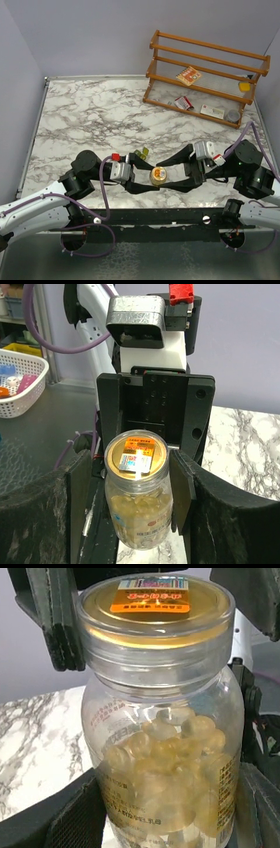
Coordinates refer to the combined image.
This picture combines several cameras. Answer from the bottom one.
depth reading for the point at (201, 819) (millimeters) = 114
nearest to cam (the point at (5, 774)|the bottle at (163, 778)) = bottle at (163, 778)
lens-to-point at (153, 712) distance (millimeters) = 94
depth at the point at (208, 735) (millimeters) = 98
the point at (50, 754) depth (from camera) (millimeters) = 631
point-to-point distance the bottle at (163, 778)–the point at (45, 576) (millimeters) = 61
